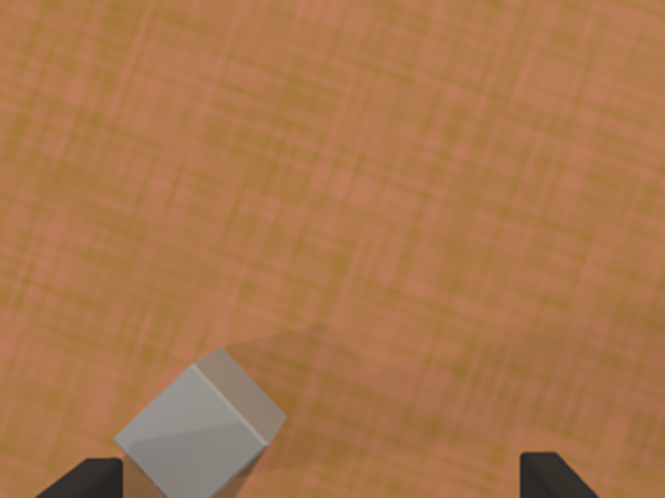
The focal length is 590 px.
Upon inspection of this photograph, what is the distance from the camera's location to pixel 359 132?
175 mm

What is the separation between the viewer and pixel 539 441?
0.168 meters

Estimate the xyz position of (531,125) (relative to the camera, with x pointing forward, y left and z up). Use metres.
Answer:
(0.170, -0.058, 0.036)

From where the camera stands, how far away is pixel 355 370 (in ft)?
0.569

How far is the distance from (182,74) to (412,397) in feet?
0.388

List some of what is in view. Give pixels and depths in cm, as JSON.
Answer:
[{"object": "cube", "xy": [201, 429], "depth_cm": 14.9}]

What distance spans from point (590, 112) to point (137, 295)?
0.144 m

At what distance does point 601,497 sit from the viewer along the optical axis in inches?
6.55

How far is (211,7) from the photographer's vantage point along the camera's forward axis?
0.588 ft

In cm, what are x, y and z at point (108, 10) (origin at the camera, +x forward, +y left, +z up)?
(18.2, 6.7, 7.2)

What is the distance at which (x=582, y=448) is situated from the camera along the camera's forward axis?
6.58 inches

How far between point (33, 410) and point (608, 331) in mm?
172

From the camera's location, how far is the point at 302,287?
17.5 centimetres

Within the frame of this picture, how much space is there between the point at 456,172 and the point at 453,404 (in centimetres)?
6.8

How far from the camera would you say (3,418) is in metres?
0.183
